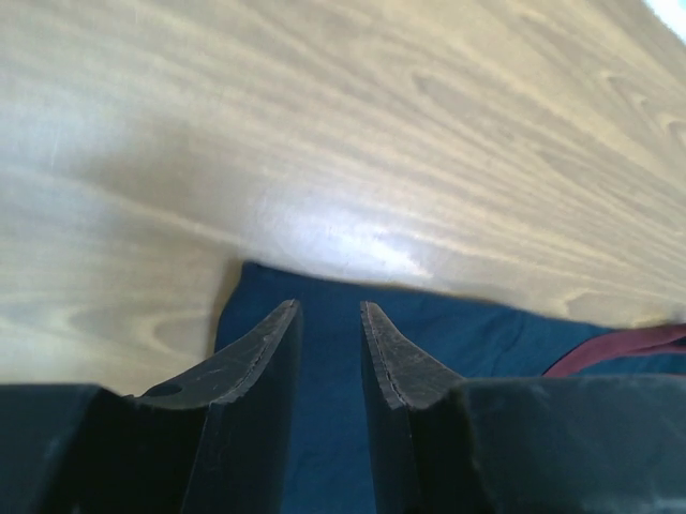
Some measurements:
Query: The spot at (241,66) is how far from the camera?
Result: approx. 0.199 metres
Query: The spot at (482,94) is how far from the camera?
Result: approx. 0.263 metres
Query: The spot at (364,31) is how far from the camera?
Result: approx. 0.222 metres
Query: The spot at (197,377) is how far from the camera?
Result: approx. 0.081 metres
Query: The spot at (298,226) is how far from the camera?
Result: approx. 0.225 metres
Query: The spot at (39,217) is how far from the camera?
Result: approx. 0.175 metres
